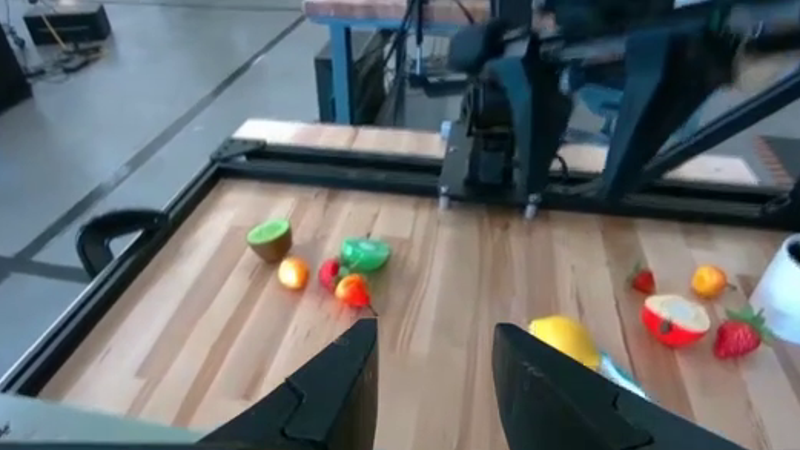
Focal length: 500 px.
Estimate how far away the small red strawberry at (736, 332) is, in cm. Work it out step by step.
Physical size: about 4.3 cm
Opposite edges: (716, 337), (764, 327)
Size in the image = sqrt((764 - 716)^2 + (337 - 327)^2) = 49 px
Distance = focal length * physical size / size in the image = 500 * 4.3 / 49 = 43.9 cm
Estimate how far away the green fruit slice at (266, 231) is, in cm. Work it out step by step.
Physical size: about 4.6 cm
Opposite edges: (248, 238), (289, 224)
Size in the image = sqrt((289 - 248)^2 + (238 - 224)^2) = 43 px
Distance = focal length * physical size / size in the image = 500 * 4.6 / 43 = 53.5 cm
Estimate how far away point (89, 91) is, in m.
3.25
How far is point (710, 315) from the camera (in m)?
0.48
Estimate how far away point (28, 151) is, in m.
2.64
